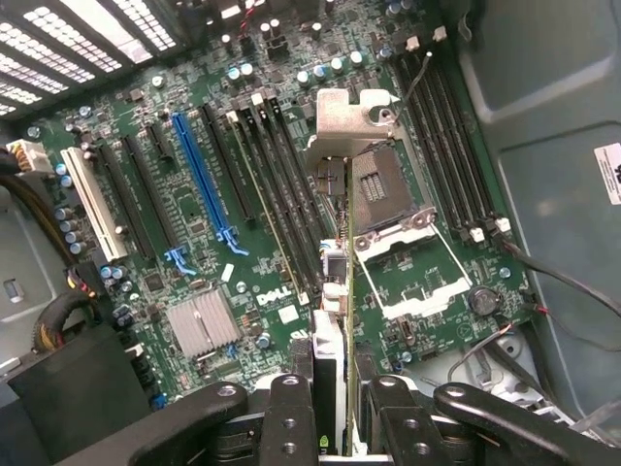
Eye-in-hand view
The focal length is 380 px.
Ranking the spot at pixel column 600, row 118 and the silvery processor socket at column 380, row 184 by depth, the farther comes out as the silvery processor socket at column 380, row 184.
Relative to the camera, the spot at pixel column 351, row 65 sits at a depth of 28.0 cm.
The spot at pixel column 240, row 222 has a depth from the camera of 29.0 cm.
